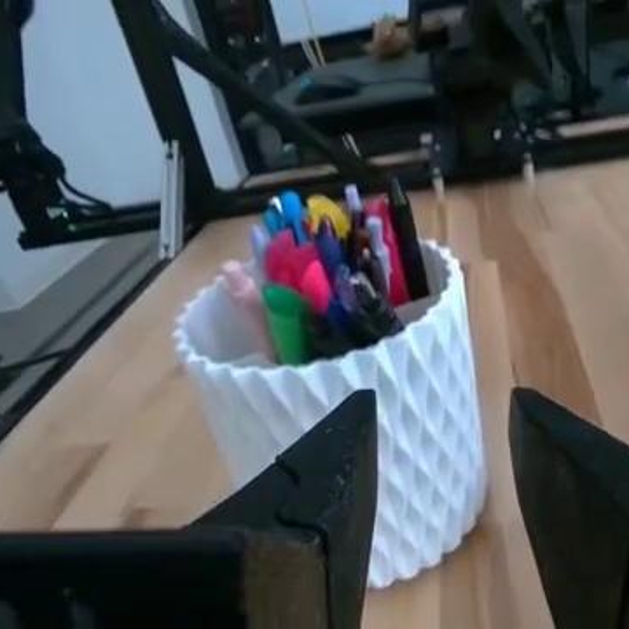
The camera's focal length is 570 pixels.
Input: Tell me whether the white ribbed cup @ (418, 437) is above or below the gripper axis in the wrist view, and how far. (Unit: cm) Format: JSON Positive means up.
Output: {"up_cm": -6.1}
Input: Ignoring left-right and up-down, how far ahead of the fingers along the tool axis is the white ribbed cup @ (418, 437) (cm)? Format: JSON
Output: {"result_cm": 8.6}
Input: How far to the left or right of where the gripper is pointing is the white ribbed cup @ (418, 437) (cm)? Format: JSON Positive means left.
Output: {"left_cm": 0.2}
